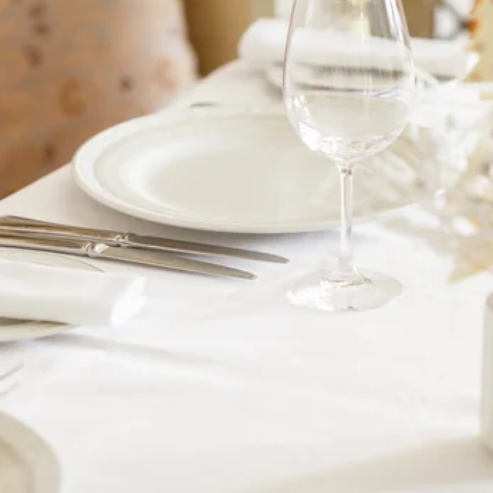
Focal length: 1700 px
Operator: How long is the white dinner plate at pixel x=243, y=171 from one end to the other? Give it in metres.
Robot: 0.288 metres
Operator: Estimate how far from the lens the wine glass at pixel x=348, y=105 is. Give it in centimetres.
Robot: 109.4 centimetres
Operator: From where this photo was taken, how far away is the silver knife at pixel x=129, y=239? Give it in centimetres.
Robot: 116.9 centimetres
